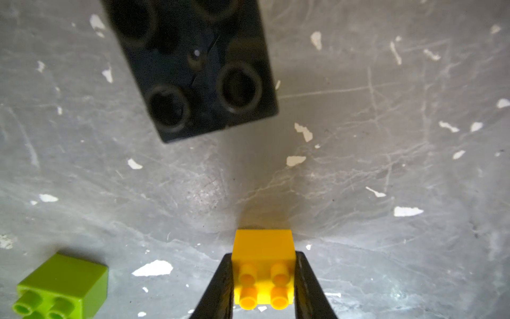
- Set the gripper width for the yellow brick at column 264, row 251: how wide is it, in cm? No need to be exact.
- 3 cm
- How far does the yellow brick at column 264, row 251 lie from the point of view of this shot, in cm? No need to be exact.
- 9 cm
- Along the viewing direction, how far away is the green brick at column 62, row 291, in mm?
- 97 mm
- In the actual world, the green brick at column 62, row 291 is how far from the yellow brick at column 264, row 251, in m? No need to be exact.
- 0.11 m
